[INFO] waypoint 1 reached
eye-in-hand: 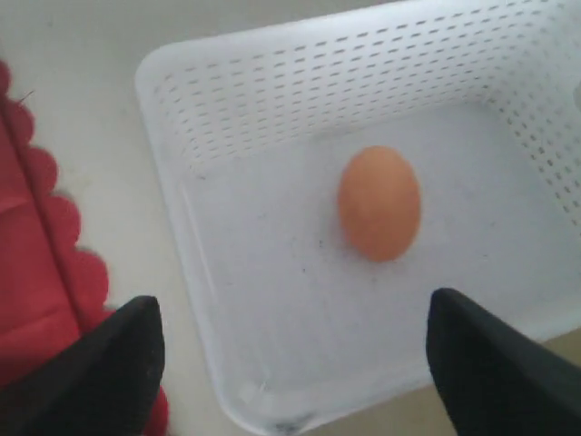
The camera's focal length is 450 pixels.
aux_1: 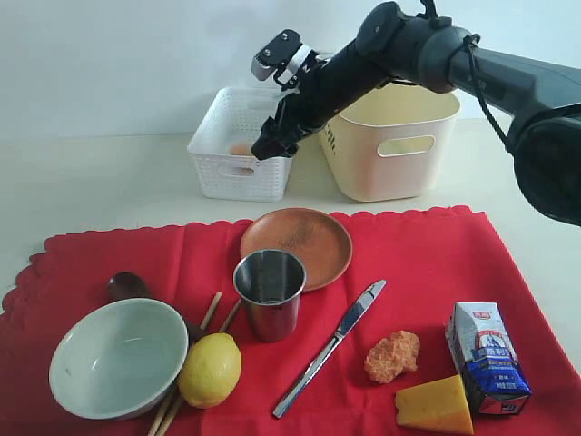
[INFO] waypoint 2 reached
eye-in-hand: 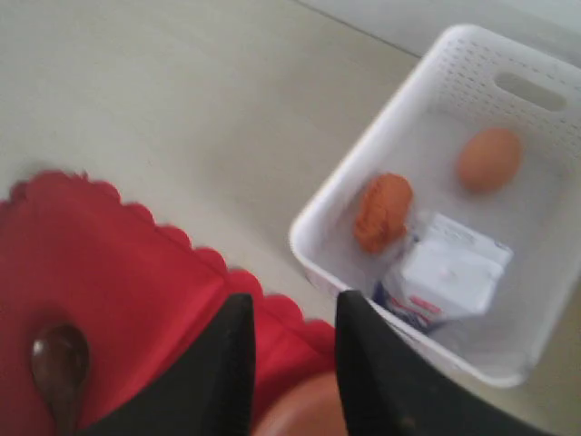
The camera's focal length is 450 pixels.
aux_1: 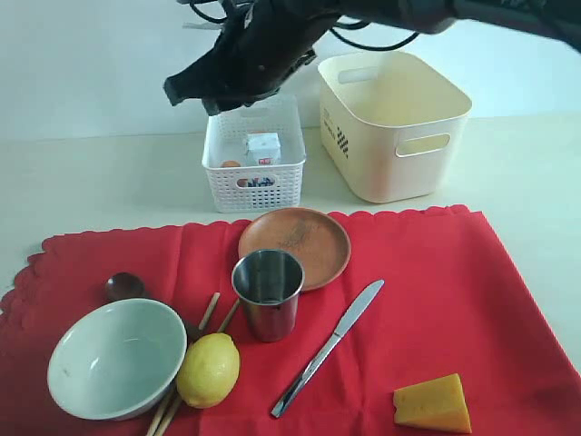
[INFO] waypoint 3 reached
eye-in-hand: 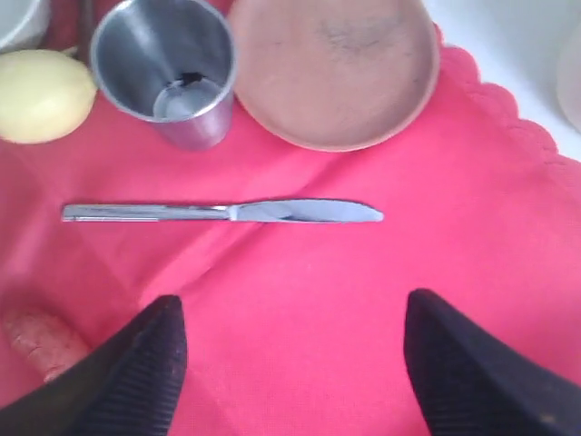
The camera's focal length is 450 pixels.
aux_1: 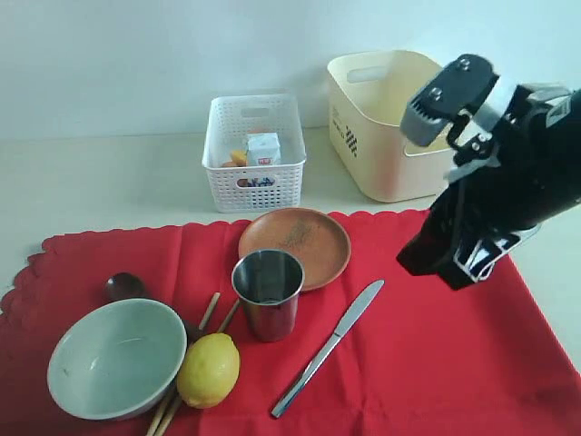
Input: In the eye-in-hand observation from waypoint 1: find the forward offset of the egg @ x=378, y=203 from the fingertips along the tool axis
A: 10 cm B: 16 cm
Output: A
